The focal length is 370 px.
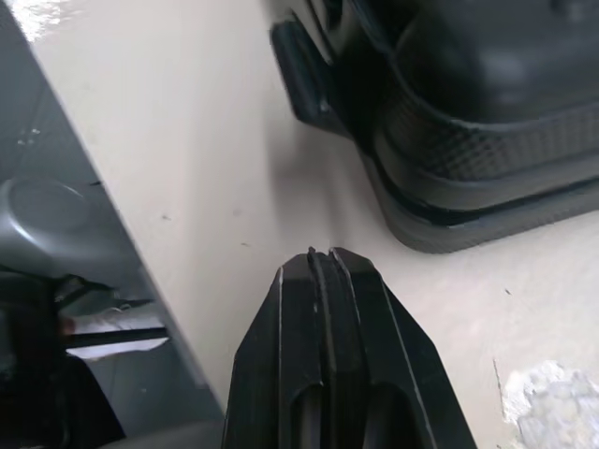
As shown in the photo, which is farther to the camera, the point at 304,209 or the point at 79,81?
the point at 79,81

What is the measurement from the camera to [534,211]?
0.294 ft

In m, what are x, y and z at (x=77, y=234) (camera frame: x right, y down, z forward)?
(-0.182, 0.008, 0.307)

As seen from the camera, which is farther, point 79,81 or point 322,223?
point 79,81

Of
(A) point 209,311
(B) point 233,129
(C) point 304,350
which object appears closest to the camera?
(C) point 304,350

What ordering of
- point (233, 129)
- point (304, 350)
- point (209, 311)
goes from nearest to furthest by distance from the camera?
point (304, 350), point (209, 311), point (233, 129)

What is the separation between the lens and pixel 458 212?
83 millimetres

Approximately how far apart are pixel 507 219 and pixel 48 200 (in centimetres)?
33.9

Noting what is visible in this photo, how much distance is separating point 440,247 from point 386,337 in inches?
1.80

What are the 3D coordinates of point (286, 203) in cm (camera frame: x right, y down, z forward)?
(-0.3, -0.7, 12.7)

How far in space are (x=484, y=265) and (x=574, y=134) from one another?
0.156 ft

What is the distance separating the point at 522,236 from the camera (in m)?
0.105

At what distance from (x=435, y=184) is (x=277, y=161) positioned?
72mm

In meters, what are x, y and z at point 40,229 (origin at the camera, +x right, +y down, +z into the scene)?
(-0.200, 0.004, 0.288)

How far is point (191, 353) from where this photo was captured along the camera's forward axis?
0.369 feet

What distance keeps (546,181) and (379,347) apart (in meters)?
0.053

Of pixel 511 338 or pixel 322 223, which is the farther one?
pixel 322 223

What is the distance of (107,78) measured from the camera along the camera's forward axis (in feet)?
0.555

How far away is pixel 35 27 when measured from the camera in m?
0.195

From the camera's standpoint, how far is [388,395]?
0.057 m

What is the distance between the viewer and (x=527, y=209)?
8.6 cm

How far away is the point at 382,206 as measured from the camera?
106mm

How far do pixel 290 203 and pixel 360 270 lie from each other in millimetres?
51
